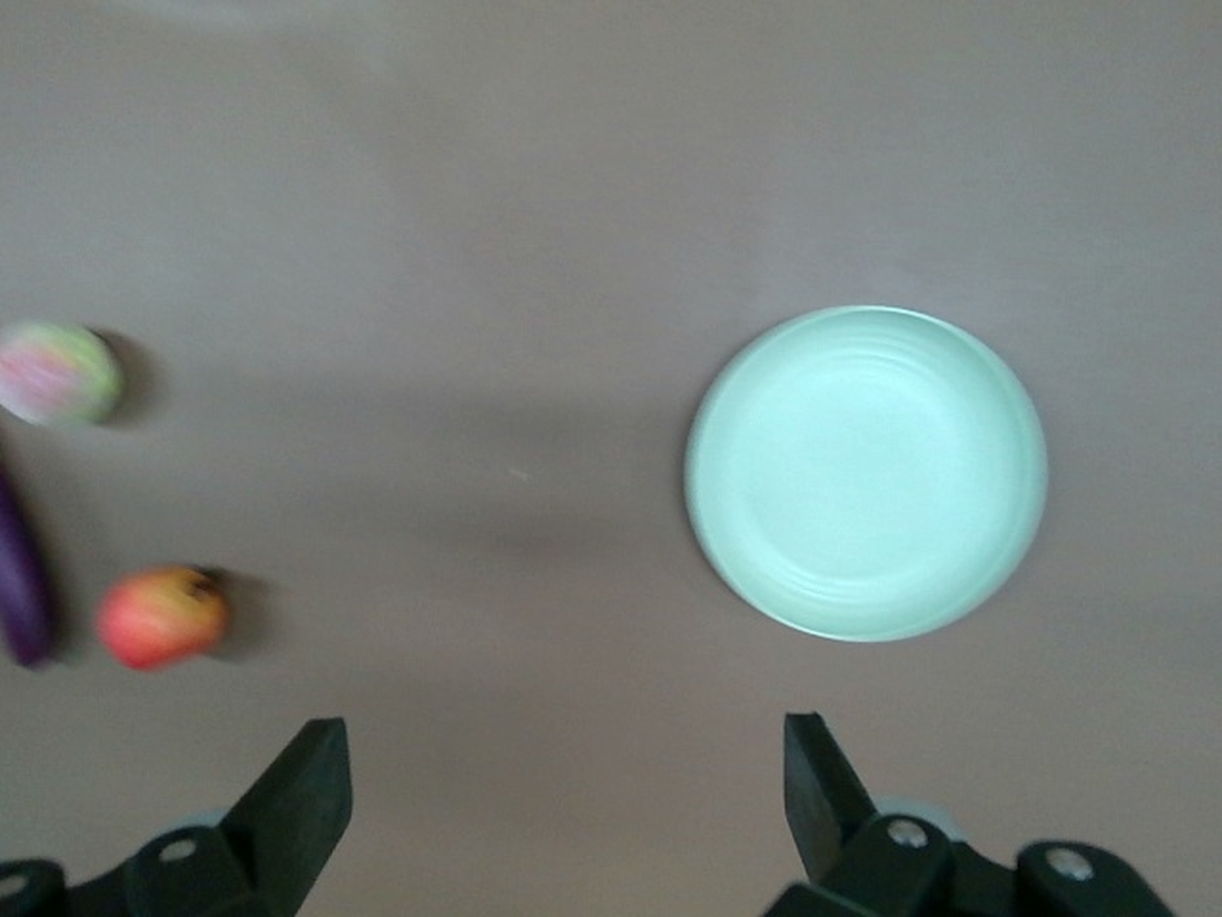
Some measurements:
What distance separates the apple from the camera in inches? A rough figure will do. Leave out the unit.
21
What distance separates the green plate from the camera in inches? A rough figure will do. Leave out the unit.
20
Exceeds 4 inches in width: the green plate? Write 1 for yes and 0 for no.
1
